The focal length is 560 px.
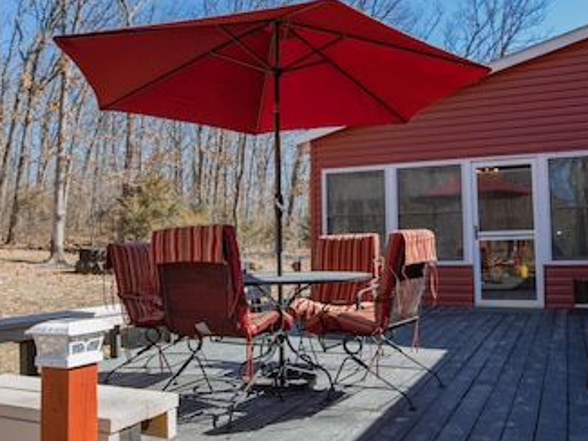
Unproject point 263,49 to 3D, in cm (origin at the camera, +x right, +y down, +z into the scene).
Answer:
(-19, -112, 369)

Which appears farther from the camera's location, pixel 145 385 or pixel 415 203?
pixel 415 203

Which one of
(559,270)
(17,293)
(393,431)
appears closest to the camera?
(393,431)

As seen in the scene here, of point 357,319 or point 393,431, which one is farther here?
point 357,319

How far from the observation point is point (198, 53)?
10.3 feet

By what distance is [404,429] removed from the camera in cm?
265

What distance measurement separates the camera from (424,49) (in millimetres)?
3157

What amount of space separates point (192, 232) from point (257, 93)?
1697 millimetres

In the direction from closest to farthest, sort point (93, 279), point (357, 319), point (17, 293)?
point (357, 319)
point (17, 293)
point (93, 279)

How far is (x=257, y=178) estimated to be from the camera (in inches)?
795

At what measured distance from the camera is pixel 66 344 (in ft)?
4.10

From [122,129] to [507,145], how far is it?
49.7 ft

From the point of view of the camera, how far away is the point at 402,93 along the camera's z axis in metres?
3.91

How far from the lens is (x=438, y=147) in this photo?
290 inches

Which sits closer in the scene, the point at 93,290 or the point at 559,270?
the point at 559,270

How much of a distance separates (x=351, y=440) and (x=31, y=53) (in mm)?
16083

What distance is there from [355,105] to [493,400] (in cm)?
226

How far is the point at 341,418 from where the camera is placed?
9.38 ft

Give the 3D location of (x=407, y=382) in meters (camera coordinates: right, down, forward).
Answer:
(0.73, 1.02, 3.53)

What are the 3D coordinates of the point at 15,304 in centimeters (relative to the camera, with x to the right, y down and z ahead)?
(-329, 100, 720)

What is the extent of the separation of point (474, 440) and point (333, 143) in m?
6.02

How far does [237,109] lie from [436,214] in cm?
394

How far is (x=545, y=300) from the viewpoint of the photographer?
6667 mm
